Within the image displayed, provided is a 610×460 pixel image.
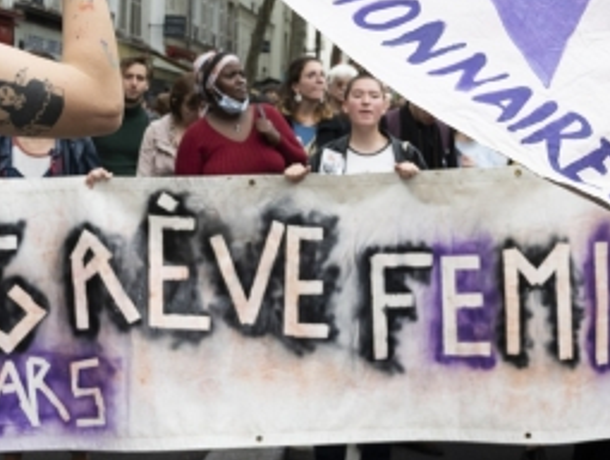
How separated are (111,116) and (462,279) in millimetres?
3626

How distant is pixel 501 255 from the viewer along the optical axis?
207 inches

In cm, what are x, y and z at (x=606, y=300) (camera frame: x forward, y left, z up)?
(516, -127, -30)

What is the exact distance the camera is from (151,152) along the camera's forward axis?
746 centimetres

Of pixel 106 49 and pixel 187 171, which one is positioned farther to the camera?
pixel 187 171

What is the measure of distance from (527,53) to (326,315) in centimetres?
282

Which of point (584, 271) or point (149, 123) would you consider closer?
point (584, 271)

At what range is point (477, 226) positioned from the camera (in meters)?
5.28

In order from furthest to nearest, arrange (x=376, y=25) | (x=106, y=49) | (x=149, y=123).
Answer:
(x=149, y=123) → (x=376, y=25) → (x=106, y=49)

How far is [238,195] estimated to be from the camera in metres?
5.49

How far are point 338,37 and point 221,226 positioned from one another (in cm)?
297

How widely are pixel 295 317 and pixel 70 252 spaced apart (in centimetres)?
101

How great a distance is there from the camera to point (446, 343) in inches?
208

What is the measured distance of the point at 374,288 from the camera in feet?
17.6

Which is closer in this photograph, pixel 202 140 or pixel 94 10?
pixel 94 10

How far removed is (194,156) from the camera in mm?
5901

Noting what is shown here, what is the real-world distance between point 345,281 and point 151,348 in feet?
2.85

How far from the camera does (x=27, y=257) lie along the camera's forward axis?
219 inches

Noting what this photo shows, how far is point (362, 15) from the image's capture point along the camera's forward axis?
2675mm

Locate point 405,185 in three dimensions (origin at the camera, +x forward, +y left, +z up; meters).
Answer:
(5.38, -0.44, 0.19)

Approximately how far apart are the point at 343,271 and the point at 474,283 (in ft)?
1.87

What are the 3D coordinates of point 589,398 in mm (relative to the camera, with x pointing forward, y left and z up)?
(5141, -1189, -709)

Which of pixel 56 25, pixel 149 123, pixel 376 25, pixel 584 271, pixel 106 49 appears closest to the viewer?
pixel 106 49
